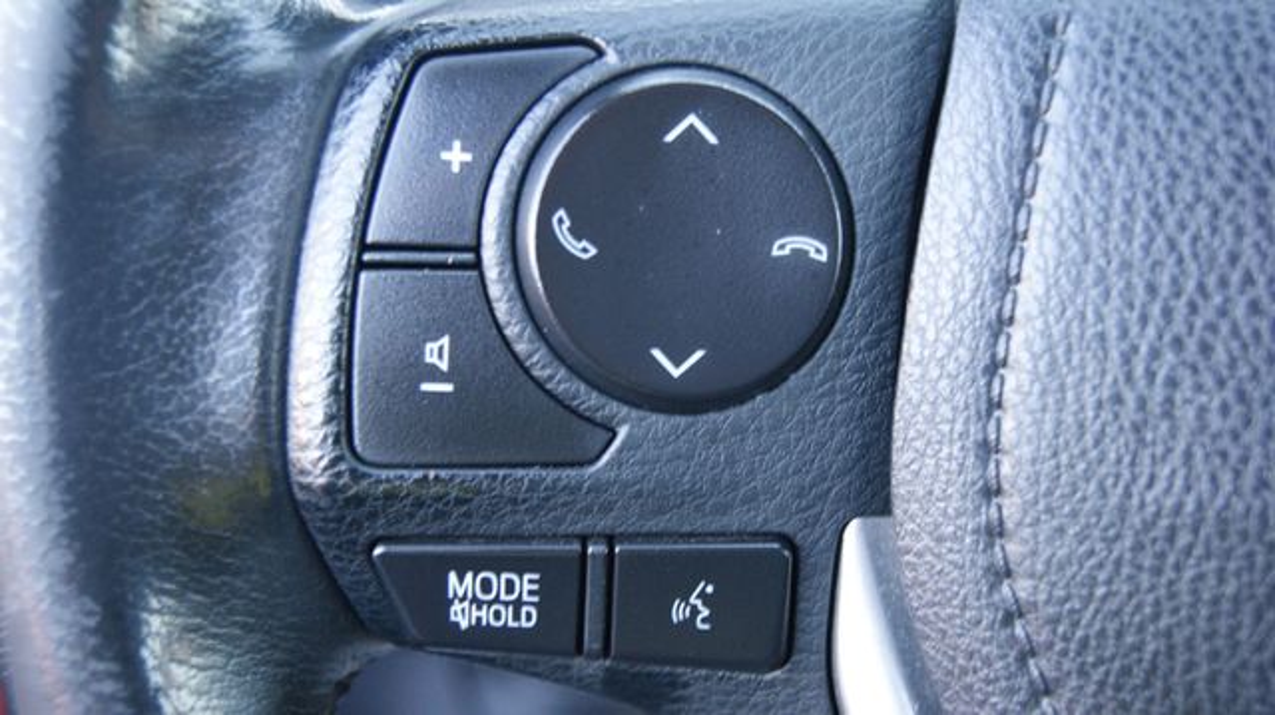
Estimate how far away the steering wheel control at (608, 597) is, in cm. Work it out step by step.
Edge pixels: (393, 602), (793, 602)
Actual size ~ 4.8 cm
Apparent size = 793 - 393 = 400 px
Focal length ~ 1520 px
Distance from the camera = focal length * actual size / apparent size = 1520 * 4.8 / 400 = 18.2 cm
